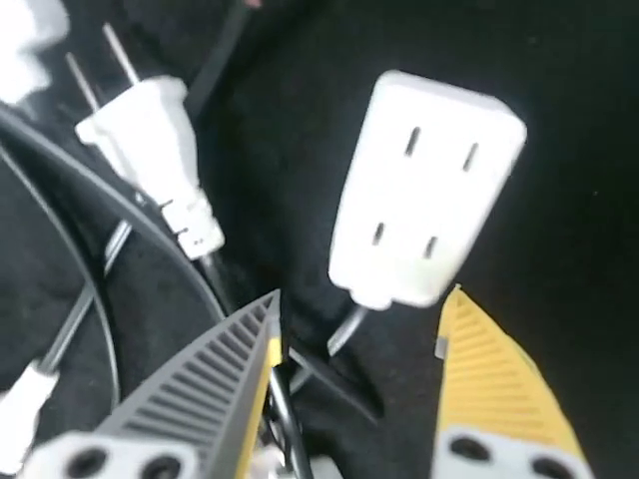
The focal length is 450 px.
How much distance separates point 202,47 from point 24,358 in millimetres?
113

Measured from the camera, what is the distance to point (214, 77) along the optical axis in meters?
0.108

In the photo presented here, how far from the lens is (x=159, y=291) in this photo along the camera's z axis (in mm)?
133

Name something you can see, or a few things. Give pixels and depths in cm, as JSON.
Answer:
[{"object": "white two-prong plug", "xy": [149, 135], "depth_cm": 9.8}, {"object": "white outlet socket", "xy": [423, 215], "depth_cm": 10.7}]

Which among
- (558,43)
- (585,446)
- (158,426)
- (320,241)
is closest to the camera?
(158,426)

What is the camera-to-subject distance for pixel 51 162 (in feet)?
0.385

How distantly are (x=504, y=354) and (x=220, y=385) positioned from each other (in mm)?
61

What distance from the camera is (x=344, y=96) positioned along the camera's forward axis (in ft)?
0.357

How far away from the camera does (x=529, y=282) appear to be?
0.421 feet

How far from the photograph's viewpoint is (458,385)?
0.092 m

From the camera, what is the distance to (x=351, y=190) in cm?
10.7

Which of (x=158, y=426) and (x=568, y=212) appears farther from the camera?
(x=568, y=212)

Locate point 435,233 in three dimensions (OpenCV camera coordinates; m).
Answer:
(0.030, 0.000, 0.108)

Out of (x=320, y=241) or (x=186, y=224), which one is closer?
(x=186, y=224)

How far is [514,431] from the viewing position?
0.080 metres

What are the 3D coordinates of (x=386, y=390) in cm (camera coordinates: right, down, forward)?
(2.5, 5.0, 14.6)

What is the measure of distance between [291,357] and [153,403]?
5.9 cm
